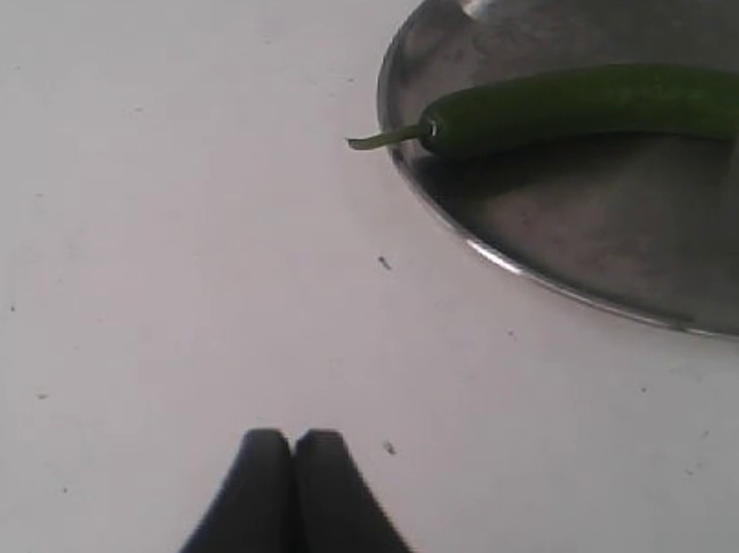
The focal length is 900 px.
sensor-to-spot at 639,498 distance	255 mm.
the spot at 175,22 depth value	452 mm.
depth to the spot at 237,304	311 mm.
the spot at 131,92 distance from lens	407 mm.
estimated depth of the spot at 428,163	354 mm.
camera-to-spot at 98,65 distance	426 mm.
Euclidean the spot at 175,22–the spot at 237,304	205 mm.
